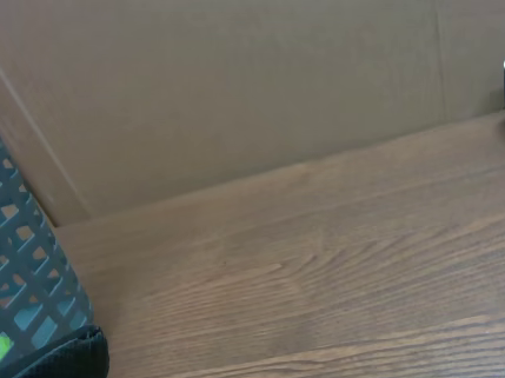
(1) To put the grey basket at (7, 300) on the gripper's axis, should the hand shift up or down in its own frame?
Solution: down
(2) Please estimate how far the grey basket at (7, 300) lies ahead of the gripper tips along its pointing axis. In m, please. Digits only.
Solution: 0.152
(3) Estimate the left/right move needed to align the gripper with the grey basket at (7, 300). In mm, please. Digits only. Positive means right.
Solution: -219
